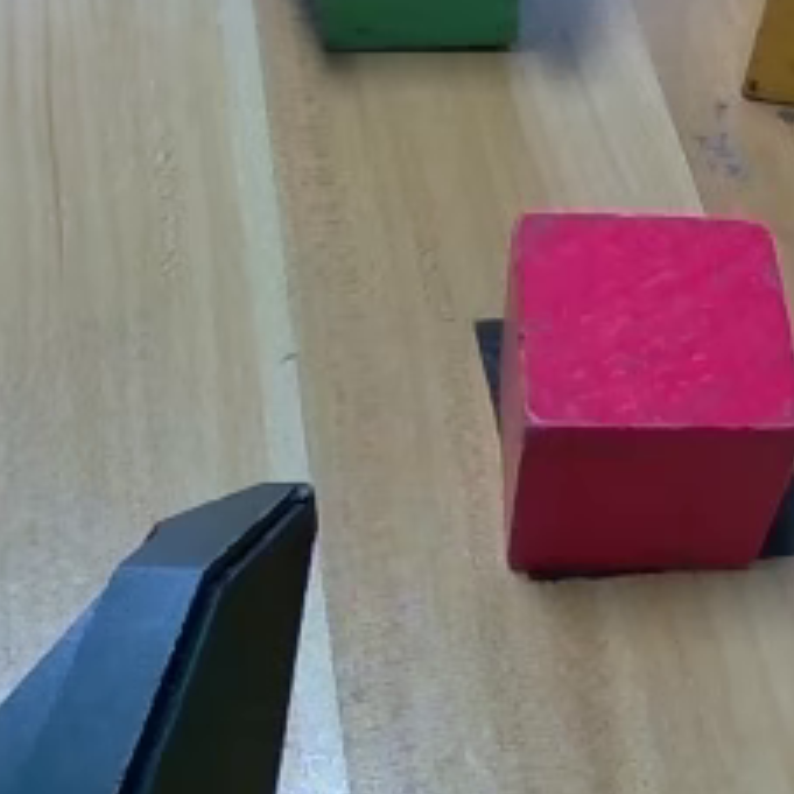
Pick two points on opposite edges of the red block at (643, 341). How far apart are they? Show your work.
Physical size ≈ 5.5 cm
Opposite edges: (635, 216), (660, 572)
Size in the image = √((660 − 635)² + (572 − 216)²) = 357 px
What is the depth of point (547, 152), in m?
0.275
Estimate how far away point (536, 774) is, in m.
0.200
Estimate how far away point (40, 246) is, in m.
0.245
